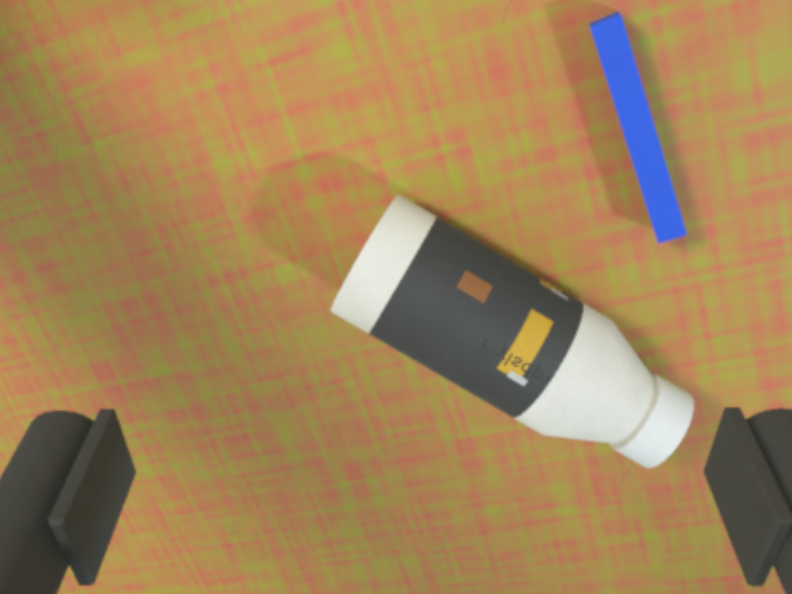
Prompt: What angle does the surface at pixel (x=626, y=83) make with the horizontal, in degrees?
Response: 0

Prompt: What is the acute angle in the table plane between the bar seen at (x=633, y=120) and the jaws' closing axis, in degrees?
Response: 67

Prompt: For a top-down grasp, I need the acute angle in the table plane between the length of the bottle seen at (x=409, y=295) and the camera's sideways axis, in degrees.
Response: 28

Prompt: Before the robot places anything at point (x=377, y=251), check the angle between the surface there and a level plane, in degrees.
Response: 31

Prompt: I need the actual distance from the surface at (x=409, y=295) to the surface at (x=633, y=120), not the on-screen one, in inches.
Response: 3.4

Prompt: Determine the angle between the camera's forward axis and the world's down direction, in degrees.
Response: 27

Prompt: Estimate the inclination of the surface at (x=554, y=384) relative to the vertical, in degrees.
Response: 79

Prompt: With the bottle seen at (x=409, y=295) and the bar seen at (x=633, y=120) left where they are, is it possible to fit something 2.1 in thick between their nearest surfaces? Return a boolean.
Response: False

